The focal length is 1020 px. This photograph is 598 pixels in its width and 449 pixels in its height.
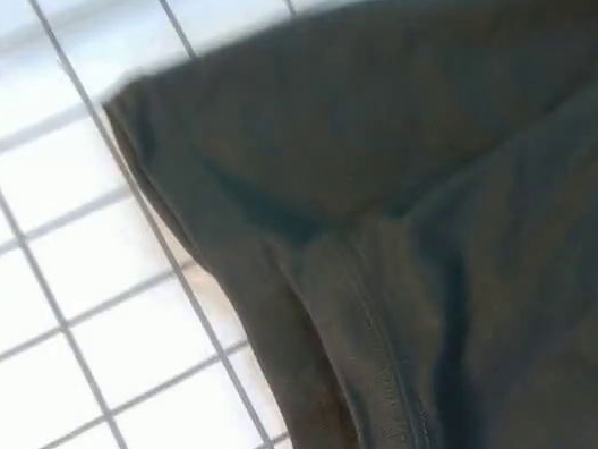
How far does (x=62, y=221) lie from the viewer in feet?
1.387

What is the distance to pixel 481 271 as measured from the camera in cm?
36.0

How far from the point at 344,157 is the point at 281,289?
6.1cm

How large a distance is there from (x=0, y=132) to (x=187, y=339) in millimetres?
115

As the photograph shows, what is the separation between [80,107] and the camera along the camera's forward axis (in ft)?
1.430

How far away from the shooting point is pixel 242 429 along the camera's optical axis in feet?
1.295

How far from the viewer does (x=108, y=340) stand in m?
0.408

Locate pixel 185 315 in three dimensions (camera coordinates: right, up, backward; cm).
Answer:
(-4.4, -3.6, -41.0)

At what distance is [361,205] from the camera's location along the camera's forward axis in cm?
41.3

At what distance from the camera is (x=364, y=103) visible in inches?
16.56

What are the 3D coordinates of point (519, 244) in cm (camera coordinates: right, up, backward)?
(7.9, -0.7, -36.3)

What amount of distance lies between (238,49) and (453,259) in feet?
0.438

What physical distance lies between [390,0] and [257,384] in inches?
6.66

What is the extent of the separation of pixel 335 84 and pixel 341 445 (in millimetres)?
146

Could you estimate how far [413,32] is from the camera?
0.426 meters

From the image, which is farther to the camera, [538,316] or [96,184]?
[96,184]

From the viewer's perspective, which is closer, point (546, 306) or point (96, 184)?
point (546, 306)

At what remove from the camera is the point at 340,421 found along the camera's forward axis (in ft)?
1.256

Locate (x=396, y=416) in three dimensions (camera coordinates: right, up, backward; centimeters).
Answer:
(3.3, -6.5, -34.2)

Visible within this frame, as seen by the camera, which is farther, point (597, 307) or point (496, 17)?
point (496, 17)

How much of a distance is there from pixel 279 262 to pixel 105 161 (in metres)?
0.089
